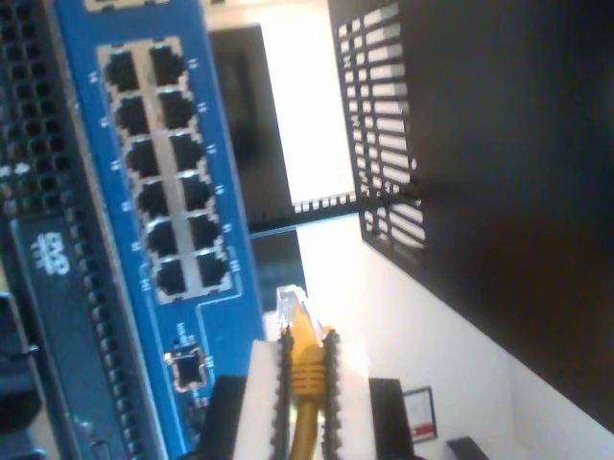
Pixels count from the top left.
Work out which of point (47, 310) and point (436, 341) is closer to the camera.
Point (47, 310)

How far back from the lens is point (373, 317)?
4574 millimetres

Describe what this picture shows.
A gripper holds a yellow cable with a clear plug near a blue panel with two columns of ports, with dark slotted metal and a white wall behind.

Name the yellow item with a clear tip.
a network cable

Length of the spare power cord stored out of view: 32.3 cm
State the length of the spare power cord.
32.3 cm

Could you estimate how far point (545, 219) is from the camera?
306 millimetres

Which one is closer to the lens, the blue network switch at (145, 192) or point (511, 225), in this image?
The blue network switch at (145, 192)

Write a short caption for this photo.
A robot gripper brings a cable up to networking equipment.

